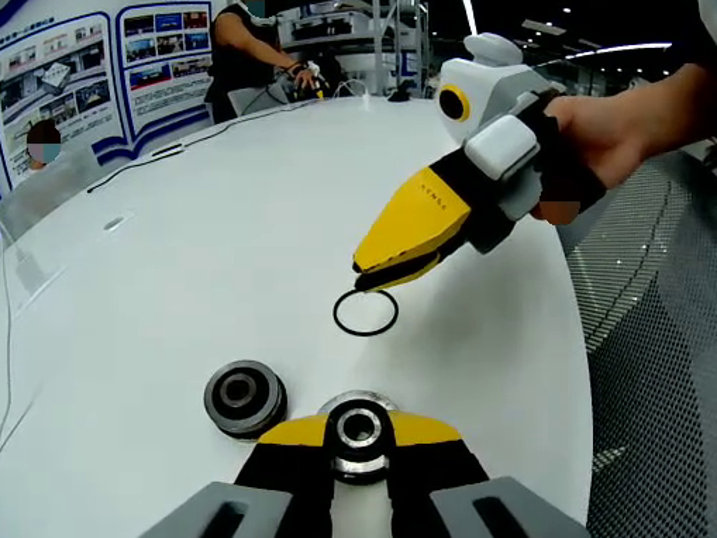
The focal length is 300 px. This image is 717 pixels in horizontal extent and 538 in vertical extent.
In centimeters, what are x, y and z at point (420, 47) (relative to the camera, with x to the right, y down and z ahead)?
(73.2, -259.6, 271.9)

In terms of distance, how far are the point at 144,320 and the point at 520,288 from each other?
12.01 inches

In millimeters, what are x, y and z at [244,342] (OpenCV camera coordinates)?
(-74, 48, 180)

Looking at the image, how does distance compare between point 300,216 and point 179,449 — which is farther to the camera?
point 300,216

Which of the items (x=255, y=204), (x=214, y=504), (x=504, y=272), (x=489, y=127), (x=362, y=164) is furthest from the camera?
(x=362, y=164)

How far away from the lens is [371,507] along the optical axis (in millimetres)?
101

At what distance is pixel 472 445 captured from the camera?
12.1cm

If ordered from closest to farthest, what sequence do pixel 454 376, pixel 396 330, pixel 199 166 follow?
pixel 454 376, pixel 396 330, pixel 199 166

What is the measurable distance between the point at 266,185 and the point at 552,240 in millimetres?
371

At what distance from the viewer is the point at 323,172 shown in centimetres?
42.3

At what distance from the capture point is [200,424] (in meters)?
0.132

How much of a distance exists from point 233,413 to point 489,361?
14.6cm

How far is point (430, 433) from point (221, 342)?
147mm

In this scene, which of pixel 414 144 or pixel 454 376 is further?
pixel 414 144

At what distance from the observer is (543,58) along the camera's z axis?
435.4cm

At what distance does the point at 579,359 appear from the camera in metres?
0.152

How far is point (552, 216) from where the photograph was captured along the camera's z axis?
0.521 feet

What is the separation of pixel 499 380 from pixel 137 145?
8.321ft

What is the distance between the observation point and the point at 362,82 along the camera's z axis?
219.5cm

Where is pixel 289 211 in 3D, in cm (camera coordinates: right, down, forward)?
(-7.7, -6.4, 32.5)

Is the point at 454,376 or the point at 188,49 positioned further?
the point at 188,49

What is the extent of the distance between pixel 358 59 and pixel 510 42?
11.835ft

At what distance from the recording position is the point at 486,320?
188mm
